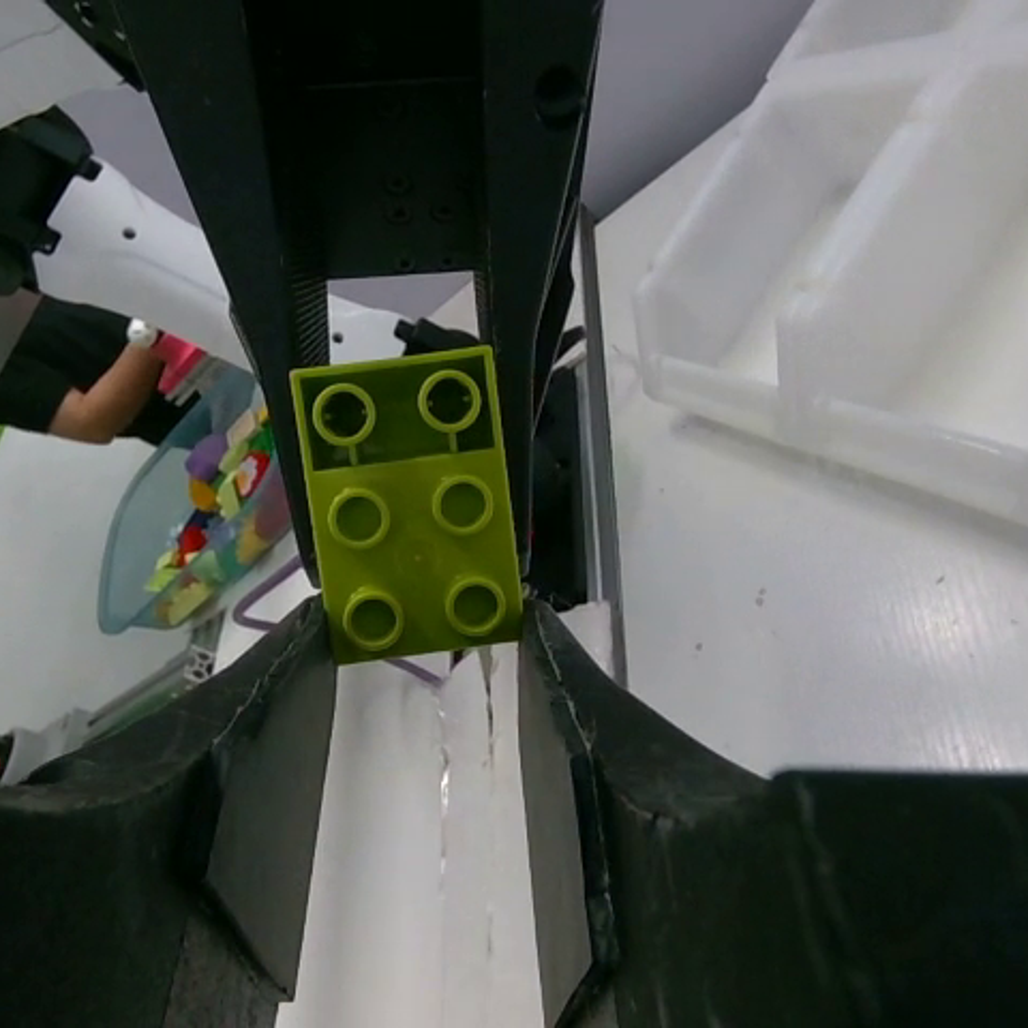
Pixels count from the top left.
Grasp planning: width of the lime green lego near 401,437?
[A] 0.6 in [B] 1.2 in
[B]

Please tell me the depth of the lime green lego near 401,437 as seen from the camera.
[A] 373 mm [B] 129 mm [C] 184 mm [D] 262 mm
[B]

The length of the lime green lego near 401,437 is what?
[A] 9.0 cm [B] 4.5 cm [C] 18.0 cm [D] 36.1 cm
[B]

